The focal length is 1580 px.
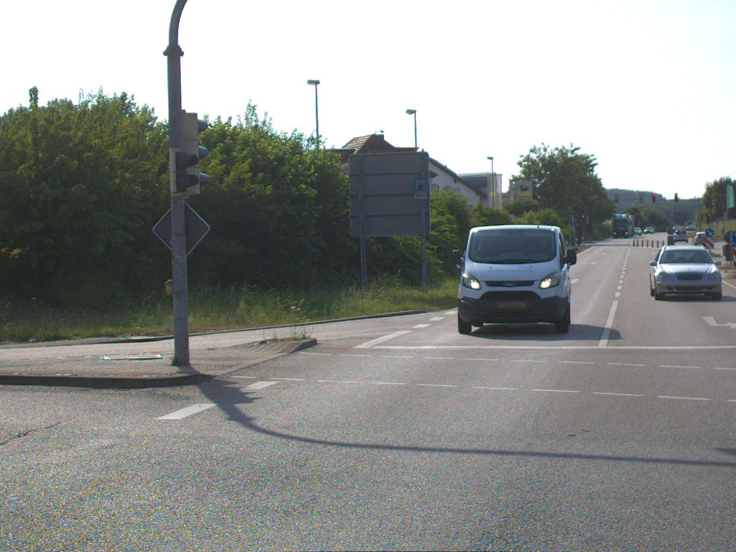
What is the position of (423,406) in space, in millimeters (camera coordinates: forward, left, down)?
(15282, -536, 1261)

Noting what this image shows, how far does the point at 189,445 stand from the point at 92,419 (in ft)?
7.30

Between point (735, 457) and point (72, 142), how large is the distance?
2963 cm

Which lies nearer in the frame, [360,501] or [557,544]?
[557,544]

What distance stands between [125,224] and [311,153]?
12.7 metres

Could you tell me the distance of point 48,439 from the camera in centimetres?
1310

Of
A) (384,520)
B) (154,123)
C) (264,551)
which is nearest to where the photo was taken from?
(264,551)

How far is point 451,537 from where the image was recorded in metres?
8.46

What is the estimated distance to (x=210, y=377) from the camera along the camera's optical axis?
18.3 m

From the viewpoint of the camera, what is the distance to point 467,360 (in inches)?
829

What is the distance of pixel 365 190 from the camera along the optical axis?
48.6 m

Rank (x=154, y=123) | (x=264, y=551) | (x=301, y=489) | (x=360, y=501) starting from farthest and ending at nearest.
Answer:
(x=154, y=123) → (x=301, y=489) → (x=360, y=501) → (x=264, y=551)

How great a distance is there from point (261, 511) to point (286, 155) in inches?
1428

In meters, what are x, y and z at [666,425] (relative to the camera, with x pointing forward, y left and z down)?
(13.63, -2.59, 1.29)

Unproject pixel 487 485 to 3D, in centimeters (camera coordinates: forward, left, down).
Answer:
(1027, -78, 136)

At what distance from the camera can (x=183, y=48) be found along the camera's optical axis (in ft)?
69.6

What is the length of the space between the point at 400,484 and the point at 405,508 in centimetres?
103

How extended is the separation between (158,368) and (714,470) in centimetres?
1108

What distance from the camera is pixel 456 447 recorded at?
12225mm

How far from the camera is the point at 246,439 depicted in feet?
42.1

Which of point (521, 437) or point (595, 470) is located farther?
point (521, 437)

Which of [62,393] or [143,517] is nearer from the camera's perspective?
[143,517]

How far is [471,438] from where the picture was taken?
12.7 meters
